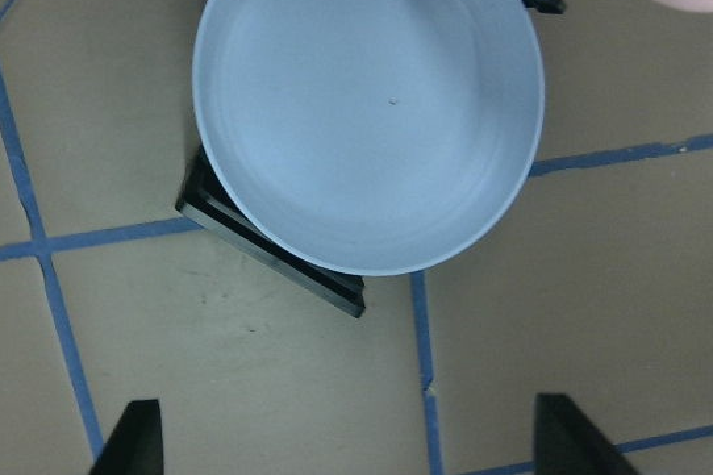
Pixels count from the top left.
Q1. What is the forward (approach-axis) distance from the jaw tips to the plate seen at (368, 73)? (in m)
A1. It's 0.208 m.

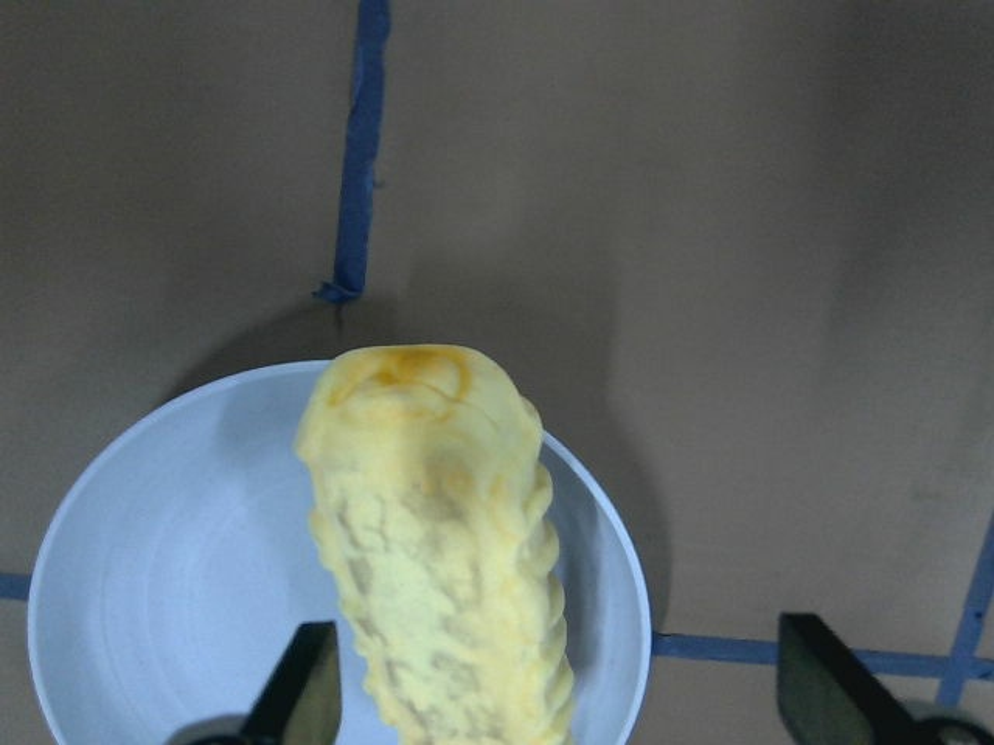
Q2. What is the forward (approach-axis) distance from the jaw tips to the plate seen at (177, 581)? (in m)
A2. It's 0.085 m.

